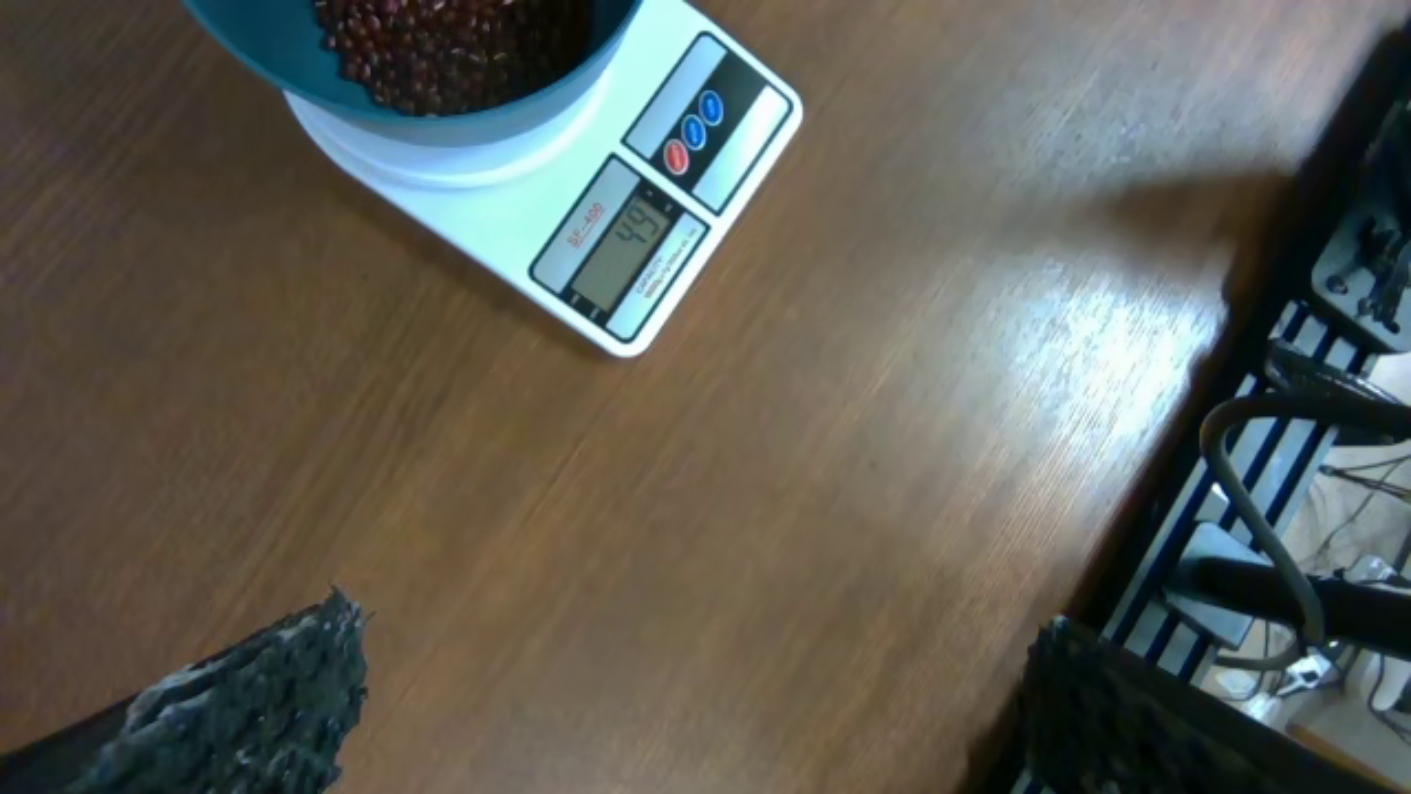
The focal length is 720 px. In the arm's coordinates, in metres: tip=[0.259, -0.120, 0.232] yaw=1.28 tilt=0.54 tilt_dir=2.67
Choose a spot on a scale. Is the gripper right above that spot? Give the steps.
Scale: pixel (589, 206)
Going straight down, the gripper lands at: (649, 506)
Offset right in the picture ≈ -0.029 m
Offset up in the picture ≈ 0.134 m
Picture right, in the arm's axes = (cos(yaw), sin(yaw)) = (cos(1.28), sin(1.28)) = (0.287, 0.958)
Picture up, in the arm's axes = (-sin(yaw), cos(yaw)) = (-0.958, 0.287)
Move = offset right · picture right + offset up · picture up = -0.029 · (0.287, 0.958) + 0.134 · (-0.958, 0.287) = (-0.137, 0.011) m
Target = tip + move = (0.259, -0.120) + (-0.137, 0.011) = (0.122, -0.109) m
Length of the move = √((-0.137)² + 0.011²) = 0.137 m
Lined up (within 0.02 m)? 0.137 ≥ 0.02, so no
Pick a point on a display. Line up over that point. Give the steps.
Display: pixel (605, 276)
Going straight down, the gripper lands at: (649, 506)
Offset right in the picture ≈ -0.021 m
Offset up in the picture ≈ 0.103 m
Picture right, in the arm's axes = (cos(yaw), sin(yaw)) = (cos(1.28), sin(1.28)) = (0.287, 0.958)
Picture up, in the arm's axes = (-sin(yaw), cos(yaw)) = (-0.958, 0.287)
Move = offset right · picture right + offset up · picture up = -0.021 · (0.287, 0.958) + 0.103 · (-0.958, 0.287) = (-0.105, 0.009) m
Target = tip + move = (0.259, -0.120) + (-0.105, 0.009) = (0.154, -0.111) m
Length of the move = √((-0.105)² + 0.009²) = 0.105 m
Lined up to begin with (within 0.02 m)? 0.105 ≥ 0.02, so no
